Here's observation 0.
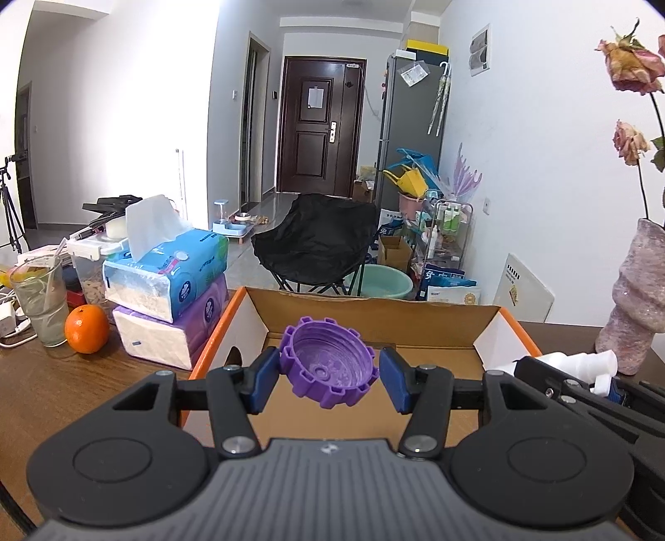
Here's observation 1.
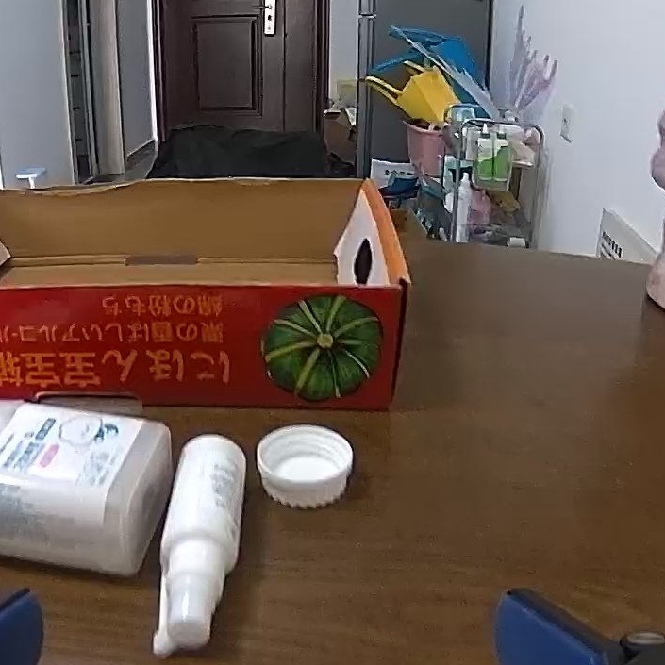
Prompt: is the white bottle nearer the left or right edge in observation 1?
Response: left

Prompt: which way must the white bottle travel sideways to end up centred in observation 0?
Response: left

